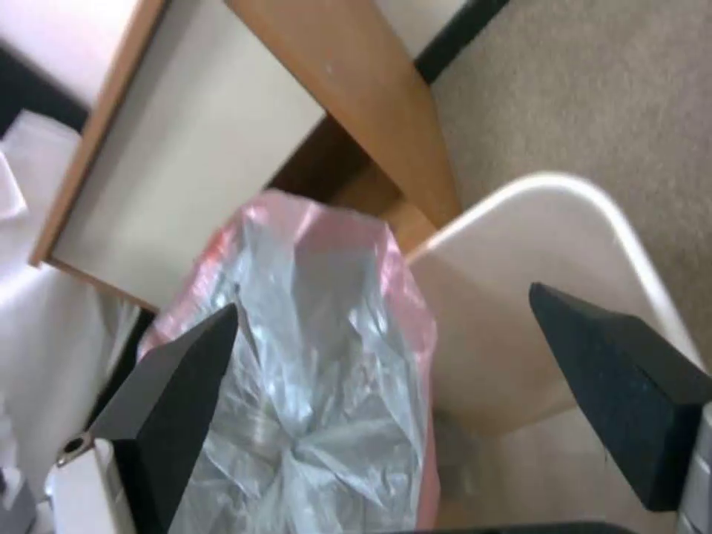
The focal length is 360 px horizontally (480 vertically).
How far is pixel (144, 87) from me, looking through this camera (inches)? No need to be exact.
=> around 13 in
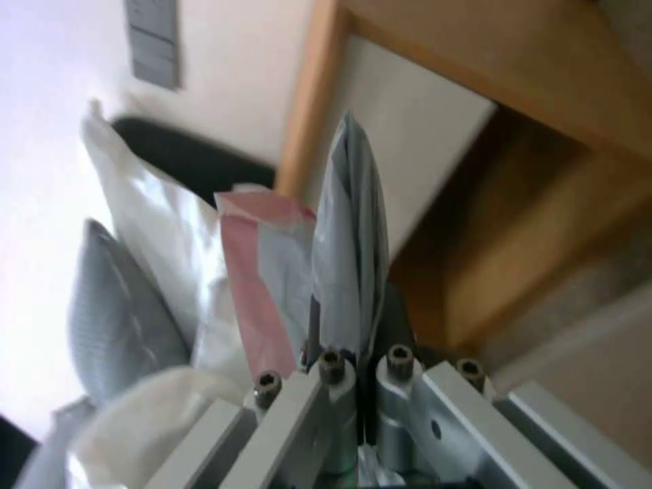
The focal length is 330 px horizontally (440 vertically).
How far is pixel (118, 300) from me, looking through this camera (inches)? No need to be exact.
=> around 25 in
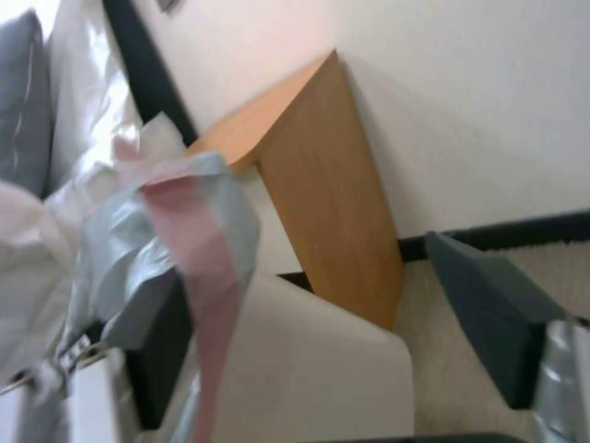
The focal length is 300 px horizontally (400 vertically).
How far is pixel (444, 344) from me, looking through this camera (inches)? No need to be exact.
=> around 23 in
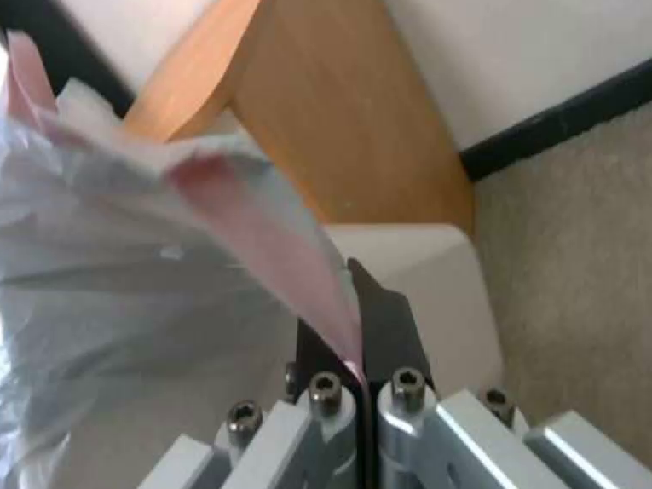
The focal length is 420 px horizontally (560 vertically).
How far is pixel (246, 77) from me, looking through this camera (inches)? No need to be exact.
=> around 13 in
